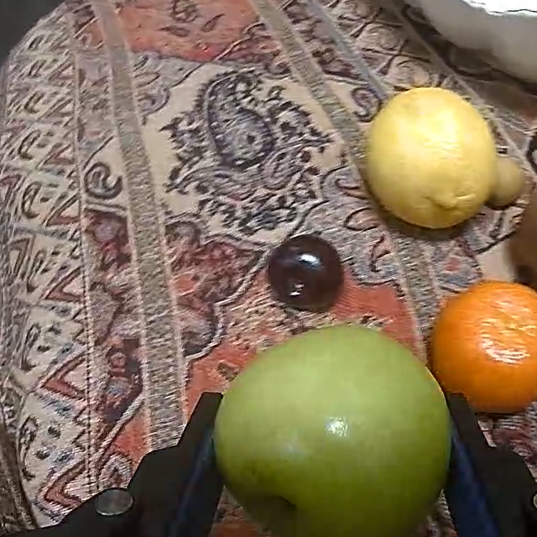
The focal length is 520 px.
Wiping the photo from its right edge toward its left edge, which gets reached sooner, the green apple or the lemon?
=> The lemon
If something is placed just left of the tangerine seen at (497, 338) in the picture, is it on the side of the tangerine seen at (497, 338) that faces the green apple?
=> Yes
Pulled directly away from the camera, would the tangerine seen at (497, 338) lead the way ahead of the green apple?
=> Yes
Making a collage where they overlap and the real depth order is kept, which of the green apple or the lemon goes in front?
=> The green apple
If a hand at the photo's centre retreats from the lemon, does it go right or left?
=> Left
